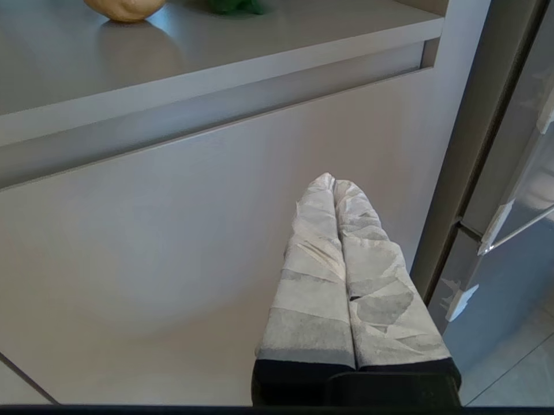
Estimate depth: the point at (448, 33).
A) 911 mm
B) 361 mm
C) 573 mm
B
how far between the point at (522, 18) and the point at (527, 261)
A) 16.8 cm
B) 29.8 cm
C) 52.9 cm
C
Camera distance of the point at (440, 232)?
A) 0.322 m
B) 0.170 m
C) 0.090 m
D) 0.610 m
D
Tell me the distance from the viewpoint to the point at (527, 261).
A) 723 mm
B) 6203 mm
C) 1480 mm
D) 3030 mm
A
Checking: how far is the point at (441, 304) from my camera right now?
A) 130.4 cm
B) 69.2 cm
B
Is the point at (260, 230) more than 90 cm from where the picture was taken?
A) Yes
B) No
B
